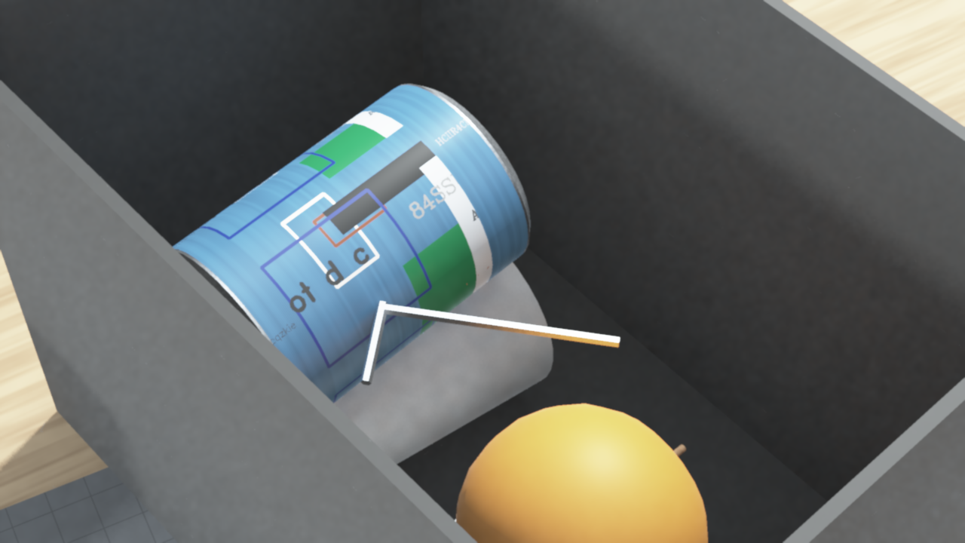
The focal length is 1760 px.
For this image, determine the depth of the hex key at [467, 320].
Answer:
567 millimetres
Estimate the camera's range to the can at [367, 234].
Answer:
571 millimetres
Say how far the hex key at [467, 320] is from the can at [367, 234].
Answer:
43 millimetres
Distance of the spot at [880, 306] from the lens?
Answer:
585 millimetres
Report the depth value at the spot at [592, 519].
Answer:
512 millimetres
From the spot at [794, 65], how far is the spot at [53, 243]?
Answer:
241 millimetres
